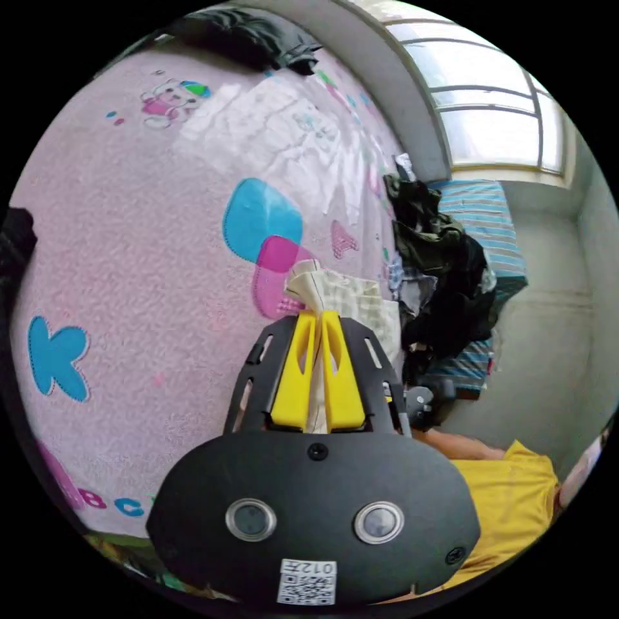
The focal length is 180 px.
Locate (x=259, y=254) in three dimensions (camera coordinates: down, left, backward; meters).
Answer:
(-0.074, 0.063, -0.210)

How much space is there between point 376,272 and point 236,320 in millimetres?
419

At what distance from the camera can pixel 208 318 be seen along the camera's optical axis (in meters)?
0.169

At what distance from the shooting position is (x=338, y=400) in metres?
0.068

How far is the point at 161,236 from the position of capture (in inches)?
4.91

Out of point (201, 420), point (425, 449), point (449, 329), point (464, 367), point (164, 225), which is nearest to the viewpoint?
point (425, 449)

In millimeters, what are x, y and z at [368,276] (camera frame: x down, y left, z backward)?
(-98, -146, -440)

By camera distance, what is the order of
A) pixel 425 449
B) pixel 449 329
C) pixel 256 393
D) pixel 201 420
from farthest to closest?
1. pixel 449 329
2. pixel 201 420
3. pixel 256 393
4. pixel 425 449

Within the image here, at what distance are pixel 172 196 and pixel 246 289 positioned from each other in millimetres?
133

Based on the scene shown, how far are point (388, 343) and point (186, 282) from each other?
1.368ft

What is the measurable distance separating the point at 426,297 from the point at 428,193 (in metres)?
0.484

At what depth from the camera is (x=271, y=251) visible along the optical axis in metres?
0.224

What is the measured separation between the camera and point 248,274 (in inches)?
7.94

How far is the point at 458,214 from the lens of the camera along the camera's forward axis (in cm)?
113.7

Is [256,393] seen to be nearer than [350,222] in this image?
Yes

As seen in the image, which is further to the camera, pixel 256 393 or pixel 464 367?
pixel 464 367

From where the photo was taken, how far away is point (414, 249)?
63.8cm

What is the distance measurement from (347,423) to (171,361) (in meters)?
0.167

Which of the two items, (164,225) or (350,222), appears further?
(350,222)

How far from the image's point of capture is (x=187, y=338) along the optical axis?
0.153 metres

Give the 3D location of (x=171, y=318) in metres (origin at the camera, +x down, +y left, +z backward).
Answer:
(0.004, 0.131, -0.140)

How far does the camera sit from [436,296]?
743mm

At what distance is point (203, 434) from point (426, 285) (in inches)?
34.70
